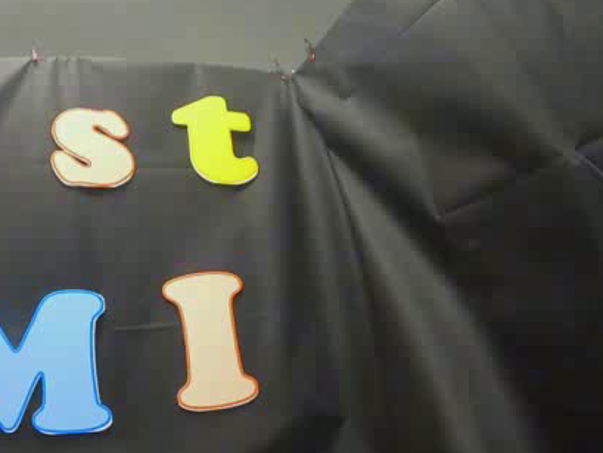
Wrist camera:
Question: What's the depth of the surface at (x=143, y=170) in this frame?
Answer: About 107.9 centimeters.

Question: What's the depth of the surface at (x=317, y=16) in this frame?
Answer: About 286.0 centimeters.

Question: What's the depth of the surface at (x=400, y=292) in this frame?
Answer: About 102.1 centimeters.

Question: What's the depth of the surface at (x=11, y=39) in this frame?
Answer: About 234.2 centimeters.

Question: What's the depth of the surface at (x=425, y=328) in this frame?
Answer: About 95.9 centimeters.

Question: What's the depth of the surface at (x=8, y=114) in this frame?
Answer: About 98.7 centimeters.

